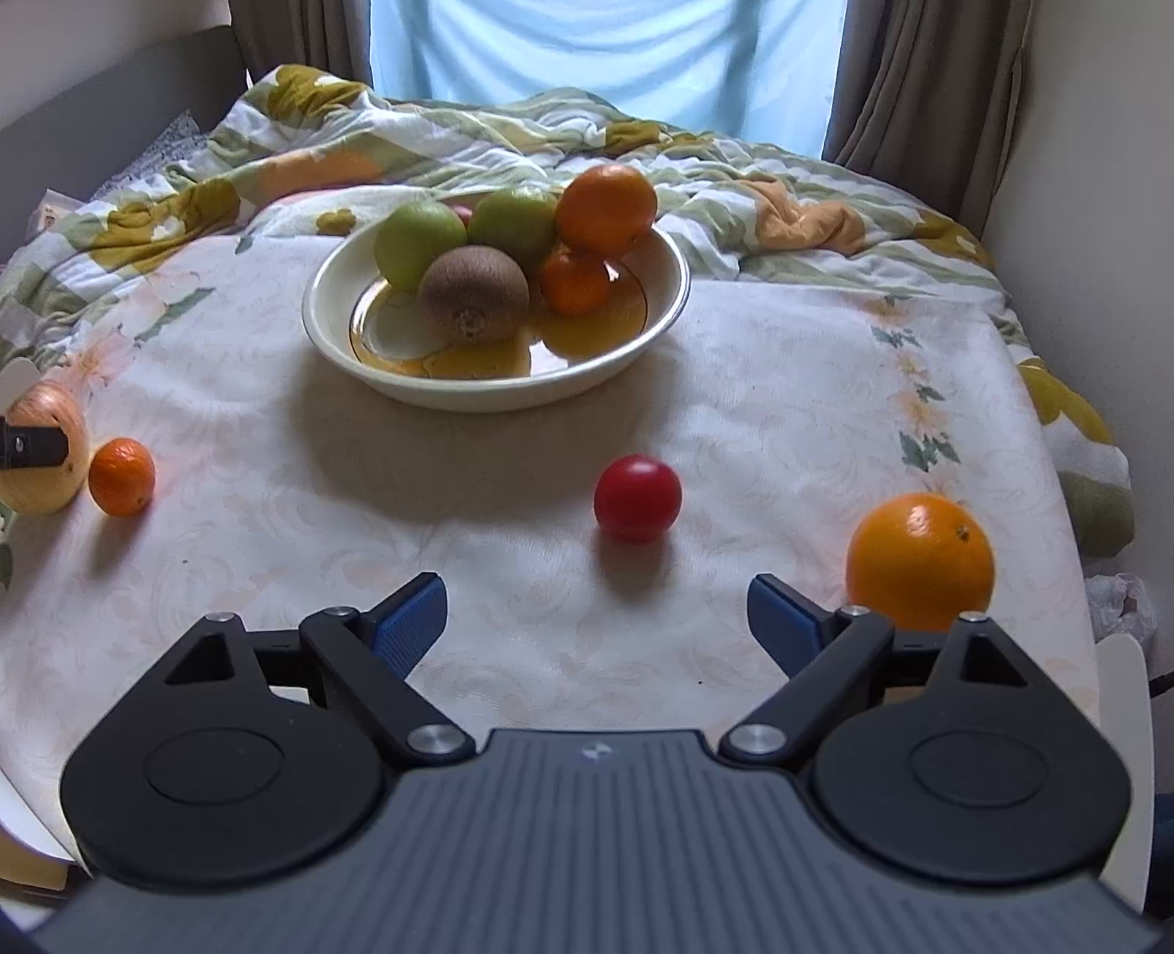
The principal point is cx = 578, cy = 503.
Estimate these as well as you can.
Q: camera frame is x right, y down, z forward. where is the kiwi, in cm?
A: (-5.3, -6.9, 22.9)
